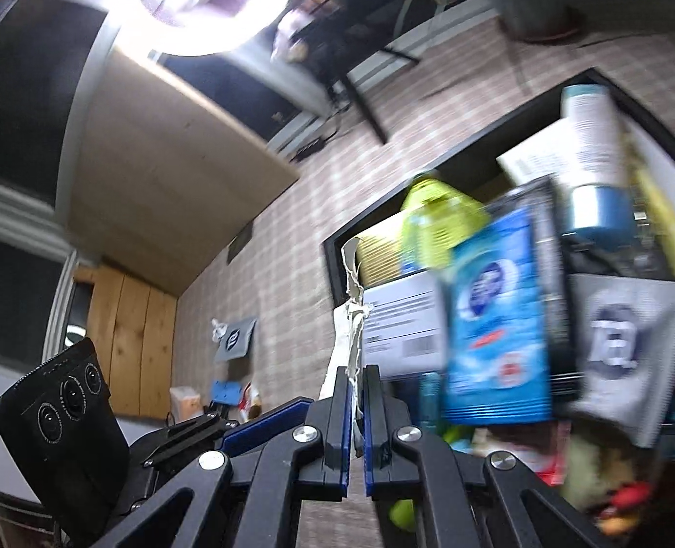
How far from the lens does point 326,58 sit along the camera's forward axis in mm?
310

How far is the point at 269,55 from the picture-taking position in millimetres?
381

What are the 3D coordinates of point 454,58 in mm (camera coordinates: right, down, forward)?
(156, -308, 319)

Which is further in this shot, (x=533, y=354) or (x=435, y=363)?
(x=435, y=363)

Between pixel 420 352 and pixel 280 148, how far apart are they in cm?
52.0

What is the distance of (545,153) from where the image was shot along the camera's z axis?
0.171 meters

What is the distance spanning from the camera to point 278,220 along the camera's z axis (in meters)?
0.481

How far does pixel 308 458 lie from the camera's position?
0.222 feet

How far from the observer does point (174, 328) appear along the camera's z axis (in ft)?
2.472

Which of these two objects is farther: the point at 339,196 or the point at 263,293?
the point at 263,293

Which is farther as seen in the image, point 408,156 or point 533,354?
point 408,156

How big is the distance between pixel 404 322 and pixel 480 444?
9.1cm

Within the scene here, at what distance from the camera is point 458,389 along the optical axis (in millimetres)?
148

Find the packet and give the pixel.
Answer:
[353, 310]

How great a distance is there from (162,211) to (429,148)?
1.688ft

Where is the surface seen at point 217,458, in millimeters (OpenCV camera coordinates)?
(-32, 47, 62)

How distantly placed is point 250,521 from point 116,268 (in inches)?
35.04

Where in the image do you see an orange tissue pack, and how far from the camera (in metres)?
(185,400), 0.428 metres

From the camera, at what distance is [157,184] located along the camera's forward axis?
48.5 cm
